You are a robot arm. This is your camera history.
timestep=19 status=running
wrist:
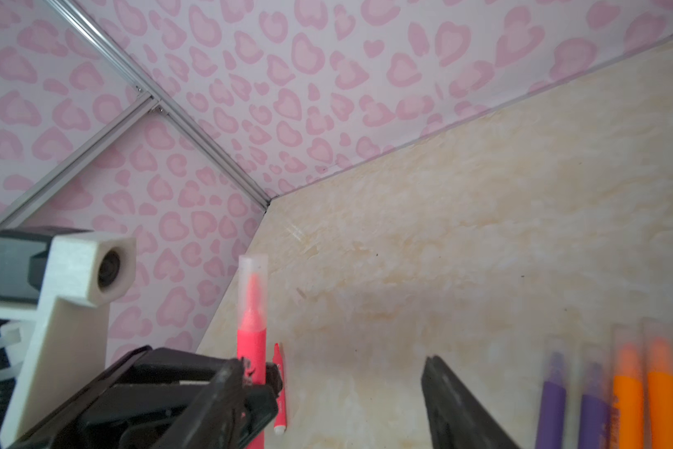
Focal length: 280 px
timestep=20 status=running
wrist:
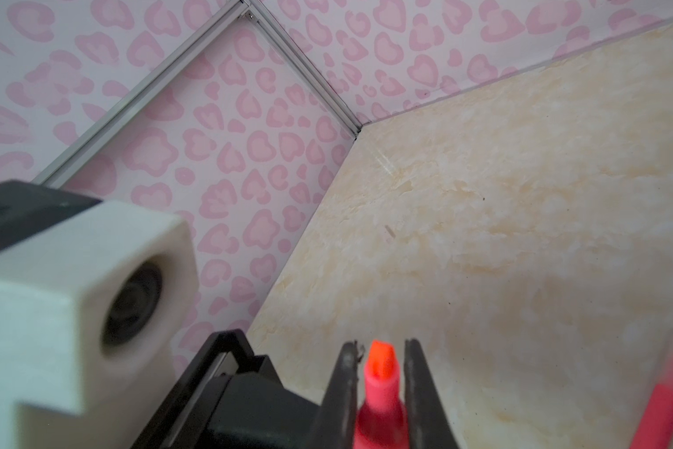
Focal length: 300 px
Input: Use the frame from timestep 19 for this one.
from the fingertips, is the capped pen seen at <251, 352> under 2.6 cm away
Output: No
